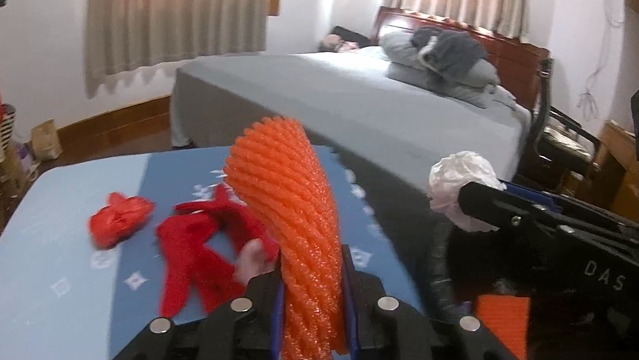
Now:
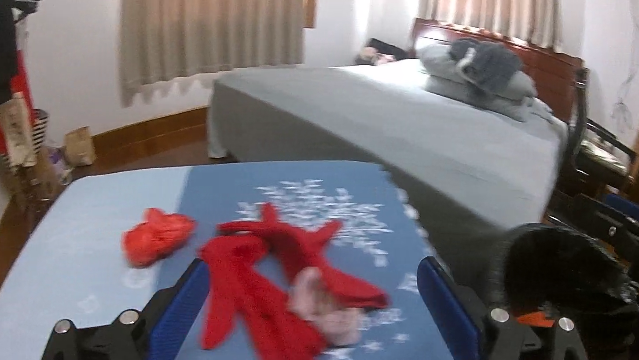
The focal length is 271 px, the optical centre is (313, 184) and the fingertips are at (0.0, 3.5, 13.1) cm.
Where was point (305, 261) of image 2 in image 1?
[251, 235]
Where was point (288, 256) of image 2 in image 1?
[236, 231]
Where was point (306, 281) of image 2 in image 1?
[249, 252]
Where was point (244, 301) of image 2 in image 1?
[196, 274]
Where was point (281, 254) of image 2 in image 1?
[230, 230]
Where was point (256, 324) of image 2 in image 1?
[207, 294]
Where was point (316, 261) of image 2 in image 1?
[260, 235]
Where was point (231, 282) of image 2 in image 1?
[184, 257]
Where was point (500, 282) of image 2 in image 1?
[444, 259]
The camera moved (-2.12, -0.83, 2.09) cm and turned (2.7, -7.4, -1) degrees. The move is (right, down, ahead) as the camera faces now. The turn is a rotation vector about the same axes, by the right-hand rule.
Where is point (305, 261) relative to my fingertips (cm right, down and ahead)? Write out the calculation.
In image 1: (251, 235)
Lens distortion: too large to triangulate
Estimated depth ≈ 22.9 cm
Right of the camera ≈ -0.7 cm
Down from the camera ≈ 6.8 cm
Offset = (right, down, depth) - fingertips = (-0.7, 6.8, 22.9) - (0.0, 3.5, 13.1) = (-0.7, 3.3, 9.8) cm
Is that point where the fingertips would close? no
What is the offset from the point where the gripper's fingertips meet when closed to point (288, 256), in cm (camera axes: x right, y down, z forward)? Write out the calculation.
In image 1: (236, 231)
Lens distortion: too large to triangulate
Estimated depth ≈ 25.6 cm
Right of the camera ≈ -2.4 cm
Down from the camera ≈ 7.0 cm
Offset = (right, down, depth) - fingertips = (-2.4, 7.0, 25.6) - (0.0, 3.5, 13.1) = (-2.4, 3.5, 12.5) cm
Is that point where the fingertips would close? no
